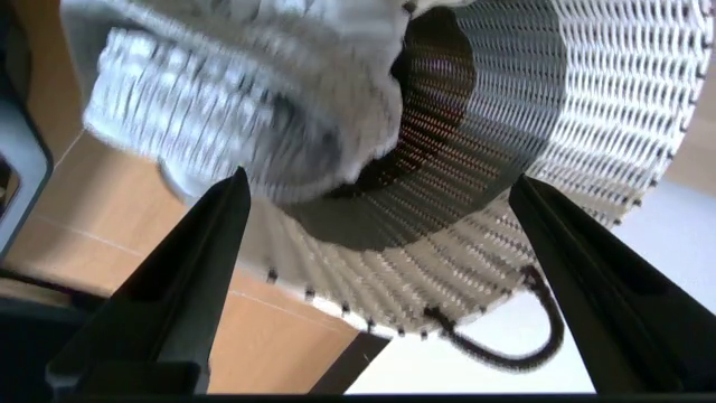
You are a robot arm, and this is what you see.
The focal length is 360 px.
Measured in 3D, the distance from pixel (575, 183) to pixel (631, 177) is 0.065 m.
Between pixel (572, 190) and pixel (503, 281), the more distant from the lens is pixel (572, 190).
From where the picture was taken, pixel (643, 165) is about 0.469 m away.
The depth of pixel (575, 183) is 0.511 m.
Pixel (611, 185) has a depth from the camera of 0.487 m.
